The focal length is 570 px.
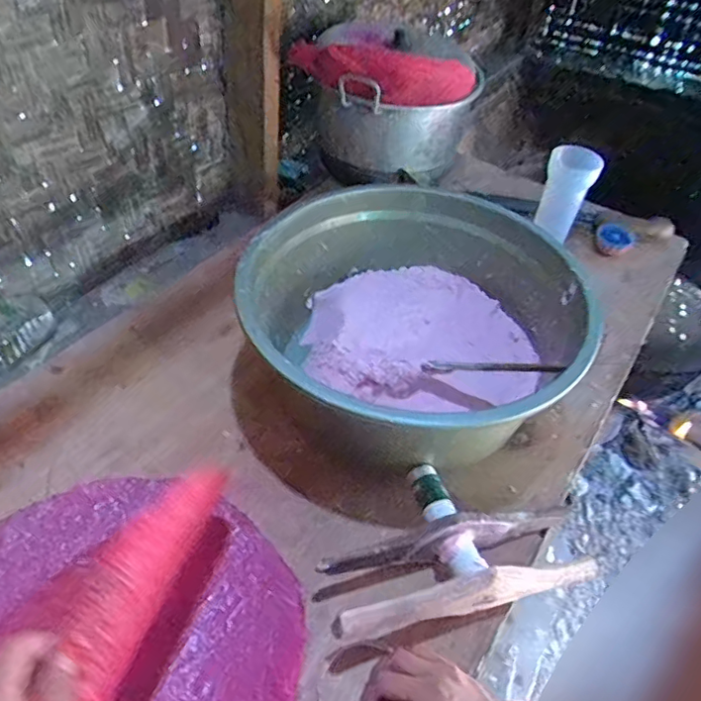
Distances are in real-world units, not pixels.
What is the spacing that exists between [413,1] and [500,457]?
112.1 centimetres

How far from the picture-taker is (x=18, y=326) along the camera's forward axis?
85.1cm

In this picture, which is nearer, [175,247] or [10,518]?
[10,518]

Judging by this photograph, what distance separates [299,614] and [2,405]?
0.448 m

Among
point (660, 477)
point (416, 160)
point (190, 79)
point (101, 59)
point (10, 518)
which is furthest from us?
point (660, 477)

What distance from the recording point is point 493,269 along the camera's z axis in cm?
82.7

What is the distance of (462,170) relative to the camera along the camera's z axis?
4.052ft

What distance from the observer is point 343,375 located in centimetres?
69.9

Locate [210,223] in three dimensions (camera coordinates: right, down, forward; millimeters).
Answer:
(-278, -252, 1126)

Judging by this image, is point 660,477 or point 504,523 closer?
point 504,523

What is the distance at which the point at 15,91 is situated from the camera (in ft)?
2.435

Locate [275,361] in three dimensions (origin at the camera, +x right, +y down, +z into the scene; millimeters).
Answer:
(-74, 11, 564)

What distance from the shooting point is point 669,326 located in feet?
5.444

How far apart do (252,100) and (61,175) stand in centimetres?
35.1

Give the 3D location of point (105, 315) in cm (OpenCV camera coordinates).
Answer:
(-40.5, -5.8, 93.8)

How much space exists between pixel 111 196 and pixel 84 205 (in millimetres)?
52

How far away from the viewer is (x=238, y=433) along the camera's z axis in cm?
71.2

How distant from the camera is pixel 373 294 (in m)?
0.829

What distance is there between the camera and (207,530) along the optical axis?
607 mm

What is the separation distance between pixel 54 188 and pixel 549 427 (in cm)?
79.8

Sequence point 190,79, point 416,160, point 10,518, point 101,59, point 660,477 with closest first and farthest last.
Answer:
point 10,518
point 101,59
point 190,79
point 416,160
point 660,477

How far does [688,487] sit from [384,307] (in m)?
1.532

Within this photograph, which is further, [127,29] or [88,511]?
[127,29]
